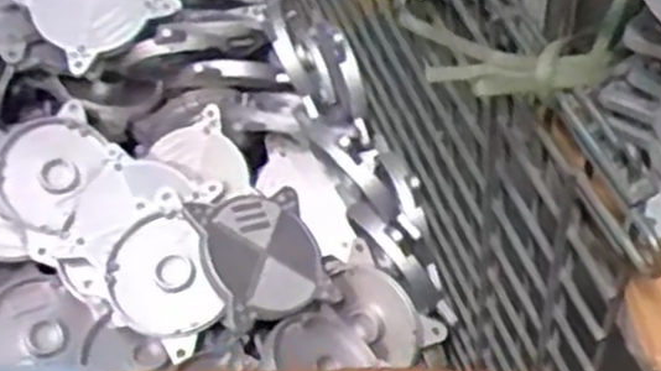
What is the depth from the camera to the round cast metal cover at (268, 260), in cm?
100.2
